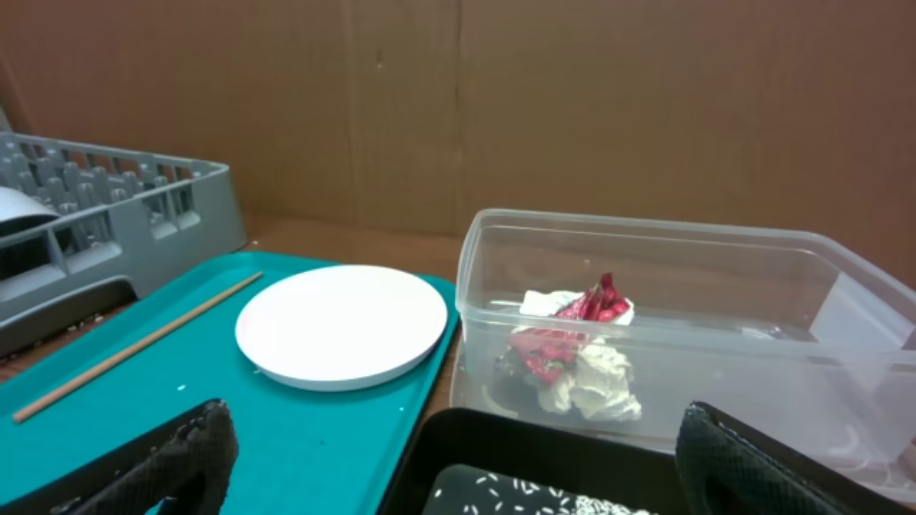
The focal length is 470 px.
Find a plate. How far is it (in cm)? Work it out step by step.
Position in the image: (341, 324)
Edges: (236, 329), (442, 329)
Apparent span = 442 - 236 = 206 px
True span: about 17.7 cm
Distance from the camera = focal length * true span / apparent span = 470 * 17.7 / 206 = 40.4 cm
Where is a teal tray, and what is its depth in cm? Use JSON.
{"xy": [322, 441], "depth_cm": 31.7}
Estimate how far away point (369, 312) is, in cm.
45.3
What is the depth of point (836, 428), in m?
0.297
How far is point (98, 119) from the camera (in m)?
0.726
